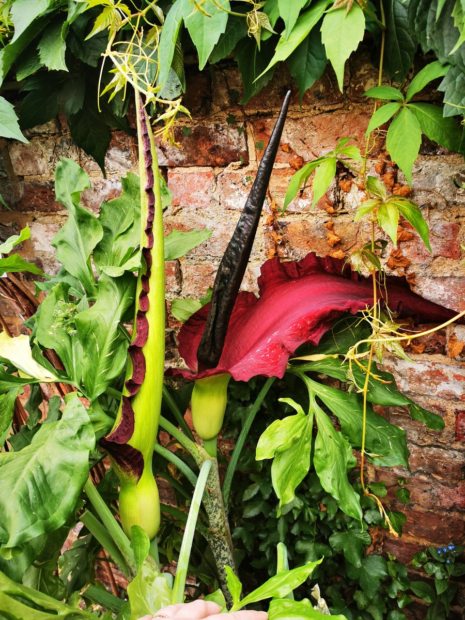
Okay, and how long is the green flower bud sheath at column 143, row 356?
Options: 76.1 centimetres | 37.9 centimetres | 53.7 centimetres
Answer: 53.7 centimetres
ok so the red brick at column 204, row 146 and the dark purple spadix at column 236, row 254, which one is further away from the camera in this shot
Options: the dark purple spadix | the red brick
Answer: the red brick
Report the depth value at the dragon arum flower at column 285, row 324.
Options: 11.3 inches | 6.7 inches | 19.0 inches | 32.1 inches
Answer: 32.1 inches
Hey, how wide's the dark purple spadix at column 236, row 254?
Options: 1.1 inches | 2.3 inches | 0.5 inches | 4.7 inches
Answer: 1.1 inches
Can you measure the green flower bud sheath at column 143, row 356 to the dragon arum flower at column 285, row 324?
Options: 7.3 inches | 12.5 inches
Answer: 7.3 inches
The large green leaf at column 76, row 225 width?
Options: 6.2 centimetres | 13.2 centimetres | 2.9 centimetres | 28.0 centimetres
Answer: 6.2 centimetres
